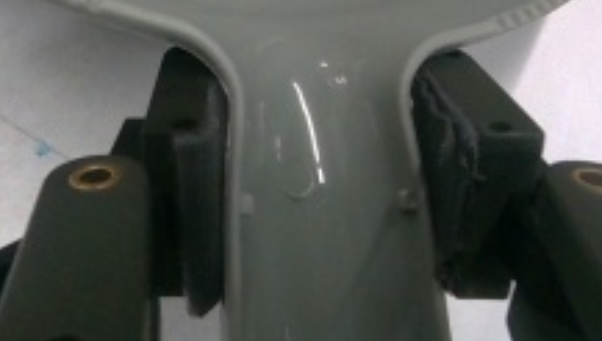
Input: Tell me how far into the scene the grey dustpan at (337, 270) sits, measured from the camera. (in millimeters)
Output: 87
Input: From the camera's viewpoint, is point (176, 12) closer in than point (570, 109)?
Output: Yes
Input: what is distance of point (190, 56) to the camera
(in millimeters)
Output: 96
